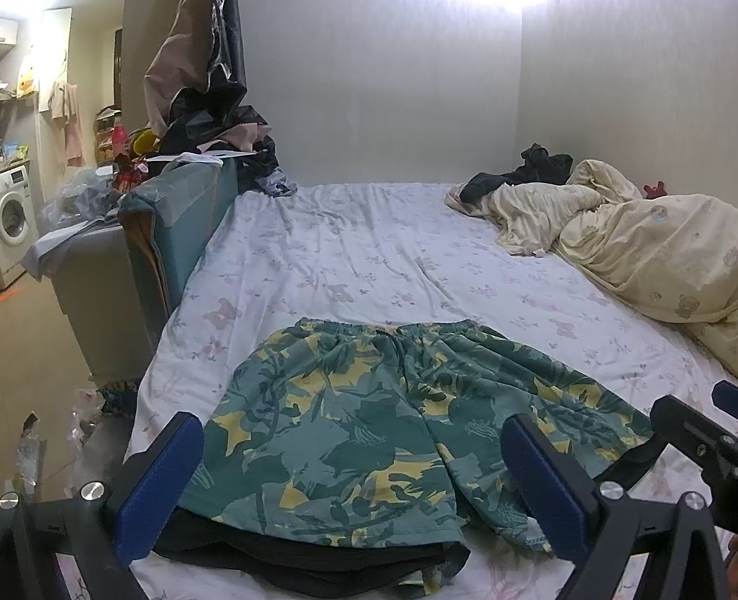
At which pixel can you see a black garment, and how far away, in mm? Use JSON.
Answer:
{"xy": [315, 562], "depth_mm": 220}

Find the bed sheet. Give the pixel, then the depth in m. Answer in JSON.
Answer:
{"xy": [378, 246], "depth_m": 0.880}

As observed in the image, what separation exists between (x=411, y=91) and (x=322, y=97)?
17.46 inches

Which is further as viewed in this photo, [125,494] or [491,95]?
[491,95]

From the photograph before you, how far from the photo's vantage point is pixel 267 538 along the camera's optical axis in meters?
0.236

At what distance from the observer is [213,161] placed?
786 mm

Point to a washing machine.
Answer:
(9,216)

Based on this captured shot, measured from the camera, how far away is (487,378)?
0.458m

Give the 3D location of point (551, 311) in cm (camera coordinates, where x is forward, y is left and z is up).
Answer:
(63.6, -36.6, -1.9)

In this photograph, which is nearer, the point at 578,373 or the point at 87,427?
the point at 578,373

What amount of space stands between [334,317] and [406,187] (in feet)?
3.823

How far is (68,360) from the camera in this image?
101.0 cm

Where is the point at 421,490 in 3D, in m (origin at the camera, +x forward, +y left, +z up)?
(0.278, -0.049, -0.168)

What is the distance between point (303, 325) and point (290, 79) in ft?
4.608

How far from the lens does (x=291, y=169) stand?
157.9cm

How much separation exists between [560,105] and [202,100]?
1.574 metres

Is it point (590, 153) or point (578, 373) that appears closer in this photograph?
point (578, 373)

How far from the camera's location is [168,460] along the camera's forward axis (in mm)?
79

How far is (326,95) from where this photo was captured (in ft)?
4.785

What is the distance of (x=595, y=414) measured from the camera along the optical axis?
38.6 cm

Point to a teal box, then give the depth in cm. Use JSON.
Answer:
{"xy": [177, 228], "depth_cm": 52.1}
